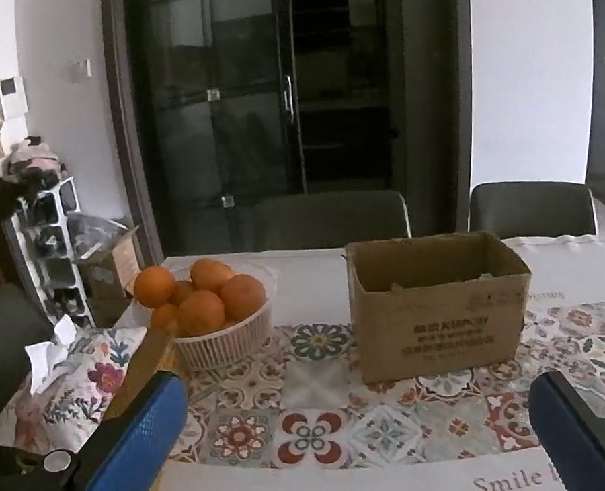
Input: Judging from the image, how far is pixel (446, 316) from pixel (198, 46)? Measure in metres. Round it.
Output: Just about 1.6 m.
Input: In the actual world, pixel (402, 85) is how far from the cardboard box at (436, 307)? Measure in metres. Round it.
Output: Looks like 1.5 m.
Input: The cardboard box at (436, 307): more than 0.3 m from the lens or not?
Output: Yep
Input: delta depth pixel (395, 183) vs pixel (198, 46)? Measure in metres. Round it.
Output: Just about 0.3 m.
